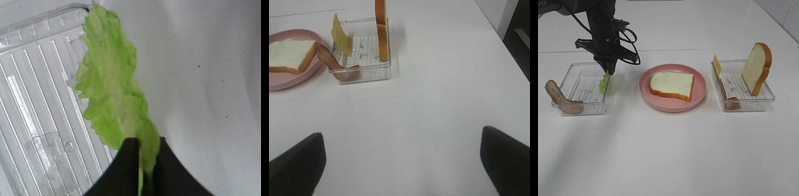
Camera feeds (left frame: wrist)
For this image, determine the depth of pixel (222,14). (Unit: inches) 6.5 inches or so.
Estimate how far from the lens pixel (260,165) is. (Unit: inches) Approximately 7.4 inches.
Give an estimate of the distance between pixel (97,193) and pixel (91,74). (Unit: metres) Straight line: 0.118 metres.
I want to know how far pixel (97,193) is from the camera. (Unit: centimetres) That's 7.7 centimetres.
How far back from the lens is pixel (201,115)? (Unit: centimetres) The depth is 18.5 centimetres.
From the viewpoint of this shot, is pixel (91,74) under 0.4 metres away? yes
